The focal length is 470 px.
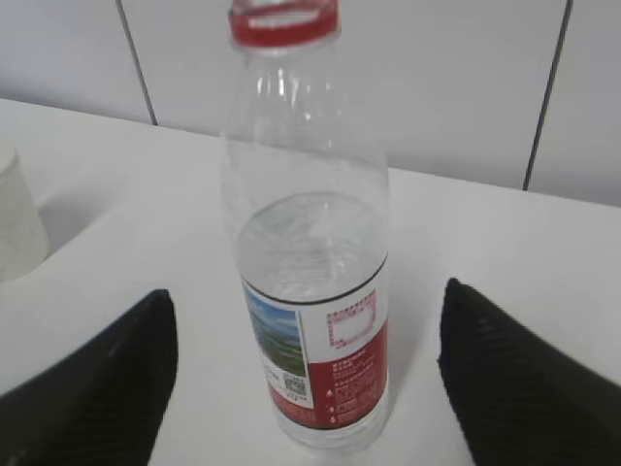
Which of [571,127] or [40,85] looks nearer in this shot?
[571,127]

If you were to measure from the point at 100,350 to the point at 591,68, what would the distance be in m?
0.362

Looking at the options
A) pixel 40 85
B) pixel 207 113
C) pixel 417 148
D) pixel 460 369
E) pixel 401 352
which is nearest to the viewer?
pixel 460 369

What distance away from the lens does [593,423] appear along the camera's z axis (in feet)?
0.211

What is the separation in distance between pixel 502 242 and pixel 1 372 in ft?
1.150

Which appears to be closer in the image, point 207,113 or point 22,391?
point 22,391

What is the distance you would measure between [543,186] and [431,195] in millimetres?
96

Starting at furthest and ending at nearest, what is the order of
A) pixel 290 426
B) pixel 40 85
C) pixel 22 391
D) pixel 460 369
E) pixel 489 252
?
pixel 40 85 > pixel 489 252 > pixel 290 426 > pixel 460 369 > pixel 22 391

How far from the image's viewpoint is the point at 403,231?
0.372m

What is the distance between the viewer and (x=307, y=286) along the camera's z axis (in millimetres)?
169

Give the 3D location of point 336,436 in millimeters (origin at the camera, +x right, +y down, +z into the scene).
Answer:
(11, 108, 234)

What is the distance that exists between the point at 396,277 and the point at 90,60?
1.413 feet

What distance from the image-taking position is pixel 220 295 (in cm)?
33.9

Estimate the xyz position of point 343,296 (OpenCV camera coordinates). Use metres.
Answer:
(0.011, 0.030, 0.174)

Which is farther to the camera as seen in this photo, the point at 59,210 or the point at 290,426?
the point at 59,210

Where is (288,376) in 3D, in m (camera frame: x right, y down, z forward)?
(-0.010, 0.070, 0.207)

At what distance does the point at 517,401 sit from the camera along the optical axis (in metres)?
0.082

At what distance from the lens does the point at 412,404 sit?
266 mm

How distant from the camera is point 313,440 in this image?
239 millimetres

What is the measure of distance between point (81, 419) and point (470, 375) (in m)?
0.073

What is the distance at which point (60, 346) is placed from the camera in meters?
0.318

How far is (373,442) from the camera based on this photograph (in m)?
0.252

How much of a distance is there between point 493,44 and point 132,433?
1.150 feet
